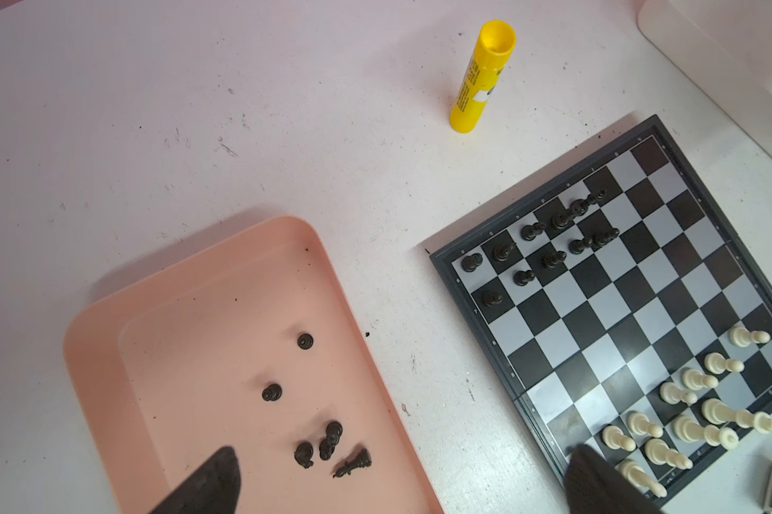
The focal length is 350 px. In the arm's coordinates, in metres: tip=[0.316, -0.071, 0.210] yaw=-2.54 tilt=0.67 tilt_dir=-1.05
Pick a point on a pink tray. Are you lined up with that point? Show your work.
Pink tray: pixel (110, 352)
Spot straight below the gripper: (382, 389)
Gap right in the picture ~ -0.209 m
Gap up in the picture ~ 0.029 m
Picture right, in the arm's axes = (cos(yaw), sin(yaw)) = (cos(-2.54), sin(-2.54)) = (-0.824, -0.566)
Picture up, in the arm's axes = (-sin(yaw), cos(yaw)) = (0.566, -0.824)
Move = gap right * picture right + gap up * picture up = -0.209 * (-0.824, -0.566) + 0.029 * (0.566, -0.824) = (0.189, 0.094) m
Target = tip + move = (0.316, -0.071) + (0.189, 0.094) = (0.505, 0.023) m
Length of the move = sqrt(0.189**2 + 0.094**2) = 0.211 m
Lined up (within 0.02 m)? 0.211 >= 0.02, so no
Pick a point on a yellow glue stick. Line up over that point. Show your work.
Yellow glue stick: pixel (480, 75)
Spot straight below the gripper: (382, 389)
Gap right in the picture ~ 0.070 m
Gap up in the picture ~ 0.213 m
Picture right, in the arm's axes = (cos(yaw), sin(yaw)) = (cos(-2.54), sin(-2.54)) = (-0.824, -0.566)
Picture up, in the arm's axes = (-sin(yaw), cos(yaw)) = (0.566, -0.824)
Move = gap right * picture right + gap up * picture up = 0.070 * (-0.824, -0.566) + 0.213 * (0.566, -0.824) = (0.063, -0.215) m
Target = tip + move = (0.316, -0.071) + (0.063, -0.215) = (0.379, -0.286) m
Length of the move = sqrt(0.063**2 + (-0.215)**2) = 0.224 m
Lined up before moving (within 0.02 m)? 0.224 >= 0.02, so no
